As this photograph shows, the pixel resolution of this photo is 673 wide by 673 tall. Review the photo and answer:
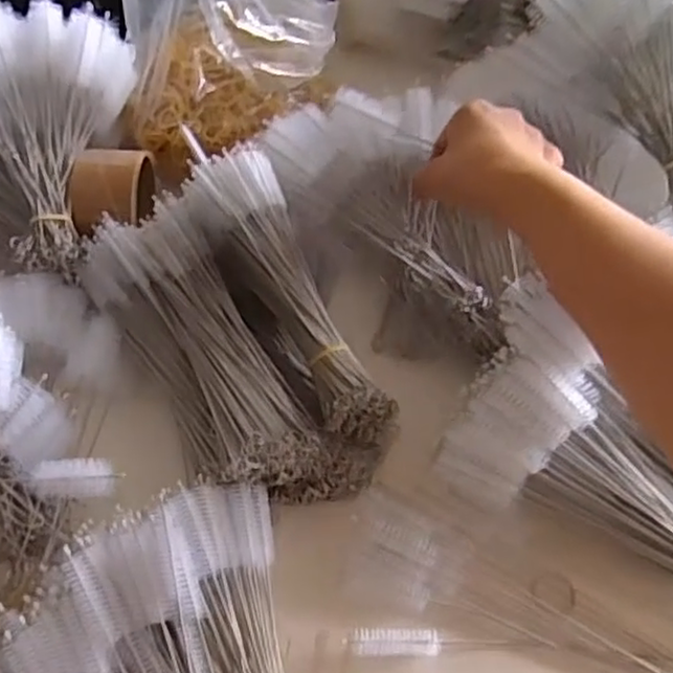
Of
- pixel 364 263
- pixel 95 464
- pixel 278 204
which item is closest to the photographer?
pixel 95 464

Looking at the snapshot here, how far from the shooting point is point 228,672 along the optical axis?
0.367 meters

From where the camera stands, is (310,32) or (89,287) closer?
(89,287)

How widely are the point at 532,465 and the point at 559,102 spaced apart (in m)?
0.326

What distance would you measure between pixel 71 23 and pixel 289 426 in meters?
0.345

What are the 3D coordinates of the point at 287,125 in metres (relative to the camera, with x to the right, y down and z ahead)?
(-0.040, -0.154, 0.532)

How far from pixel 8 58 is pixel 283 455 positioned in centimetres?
34.7

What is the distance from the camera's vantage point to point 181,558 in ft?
1.253

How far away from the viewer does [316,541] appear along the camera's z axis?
1.441 ft

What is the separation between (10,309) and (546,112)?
0.449 m

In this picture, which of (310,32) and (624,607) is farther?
(310,32)

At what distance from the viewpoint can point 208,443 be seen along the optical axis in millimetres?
439

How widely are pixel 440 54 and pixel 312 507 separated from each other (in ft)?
1.495

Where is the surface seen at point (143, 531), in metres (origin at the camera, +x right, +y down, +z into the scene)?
(-0.110, 0.110, 0.384)

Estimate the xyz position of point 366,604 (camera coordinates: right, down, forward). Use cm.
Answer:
(1.6, 16.1, 42.4)

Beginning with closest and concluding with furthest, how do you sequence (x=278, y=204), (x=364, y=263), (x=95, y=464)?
(x=95, y=464)
(x=278, y=204)
(x=364, y=263)

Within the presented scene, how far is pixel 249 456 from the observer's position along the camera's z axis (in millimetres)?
421

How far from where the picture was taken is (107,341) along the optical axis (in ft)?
1.580

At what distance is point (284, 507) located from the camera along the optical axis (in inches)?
17.67

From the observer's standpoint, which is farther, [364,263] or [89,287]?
[364,263]

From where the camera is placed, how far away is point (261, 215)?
478 millimetres

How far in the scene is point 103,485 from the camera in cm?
39.7

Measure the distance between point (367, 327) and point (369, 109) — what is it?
156 mm
